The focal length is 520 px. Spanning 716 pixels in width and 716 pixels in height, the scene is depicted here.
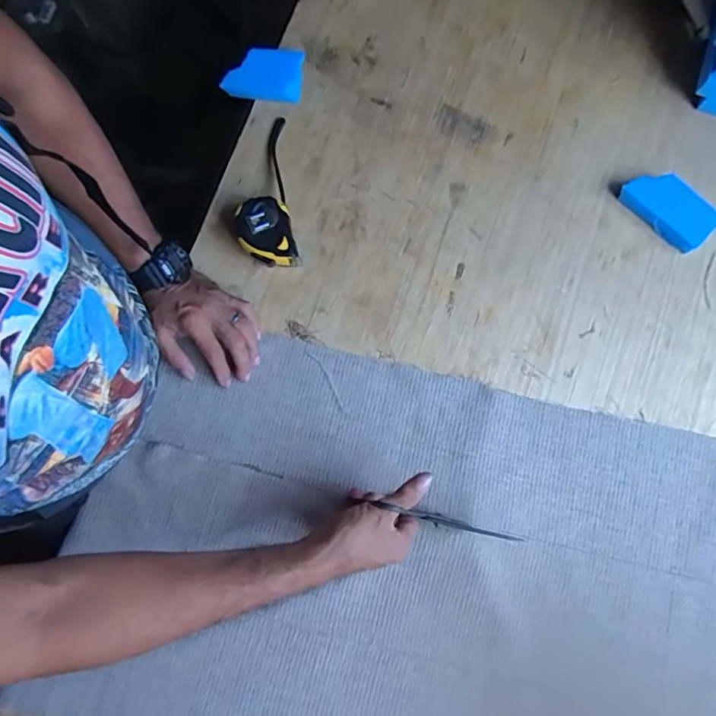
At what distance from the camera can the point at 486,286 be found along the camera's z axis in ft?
2.121

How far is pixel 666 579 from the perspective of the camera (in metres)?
0.587

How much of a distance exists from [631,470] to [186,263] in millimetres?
576

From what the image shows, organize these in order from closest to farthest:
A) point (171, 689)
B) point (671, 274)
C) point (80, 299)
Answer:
point (80, 299), point (171, 689), point (671, 274)

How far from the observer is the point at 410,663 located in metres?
0.567

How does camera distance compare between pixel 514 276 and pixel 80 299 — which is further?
pixel 514 276

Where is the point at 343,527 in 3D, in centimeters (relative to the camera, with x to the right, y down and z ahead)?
(-1.4, 16.0, 48.7)

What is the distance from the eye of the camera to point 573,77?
2.261ft

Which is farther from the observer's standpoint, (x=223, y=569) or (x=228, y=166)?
(x=228, y=166)

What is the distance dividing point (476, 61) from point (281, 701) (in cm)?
81.7

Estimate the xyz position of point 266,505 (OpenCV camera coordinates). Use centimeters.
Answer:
(-10.6, 17.1, 59.8)

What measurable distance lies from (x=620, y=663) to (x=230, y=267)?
642 millimetres

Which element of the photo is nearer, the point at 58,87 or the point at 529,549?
the point at 58,87

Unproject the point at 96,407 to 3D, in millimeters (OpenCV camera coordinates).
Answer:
(-201, 38, 396)

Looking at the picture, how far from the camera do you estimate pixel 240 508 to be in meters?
0.598

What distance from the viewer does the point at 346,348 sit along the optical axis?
631 mm

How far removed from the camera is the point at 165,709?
558mm

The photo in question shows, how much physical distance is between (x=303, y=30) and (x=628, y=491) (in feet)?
2.372

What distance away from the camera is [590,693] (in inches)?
22.31

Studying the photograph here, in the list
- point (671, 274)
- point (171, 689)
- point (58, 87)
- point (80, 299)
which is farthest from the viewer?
point (671, 274)

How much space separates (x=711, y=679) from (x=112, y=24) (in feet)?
6.000

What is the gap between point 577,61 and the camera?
69.5 centimetres

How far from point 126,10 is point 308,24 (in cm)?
99.6
